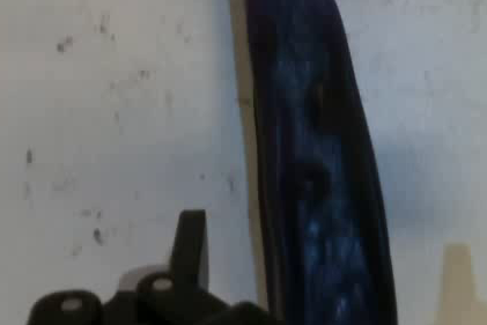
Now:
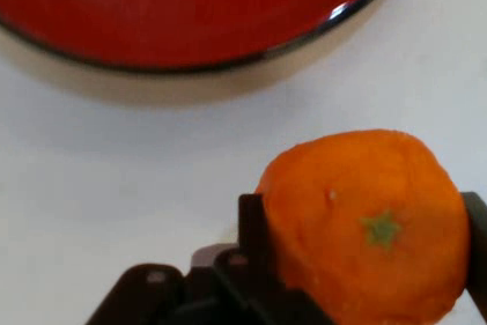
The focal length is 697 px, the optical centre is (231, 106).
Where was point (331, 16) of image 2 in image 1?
out of view
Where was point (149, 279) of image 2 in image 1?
on the gripper
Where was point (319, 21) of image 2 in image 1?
out of view
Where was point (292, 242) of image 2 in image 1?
out of view
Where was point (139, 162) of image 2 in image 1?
out of view
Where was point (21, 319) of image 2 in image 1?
out of view
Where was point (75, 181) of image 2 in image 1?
out of view
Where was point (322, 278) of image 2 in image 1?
out of view
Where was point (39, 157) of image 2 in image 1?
out of view
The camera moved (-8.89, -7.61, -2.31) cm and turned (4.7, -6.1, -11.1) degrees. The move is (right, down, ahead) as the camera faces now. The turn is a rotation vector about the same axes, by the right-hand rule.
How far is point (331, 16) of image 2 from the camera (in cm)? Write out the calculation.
In image 1: out of view, so can't triangulate
Estimated depth ≈ 27.0 cm
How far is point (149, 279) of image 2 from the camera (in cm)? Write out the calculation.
In image 1: it moves with the camera, so can't triangulate
Estimated depth ≈ 12.9 cm
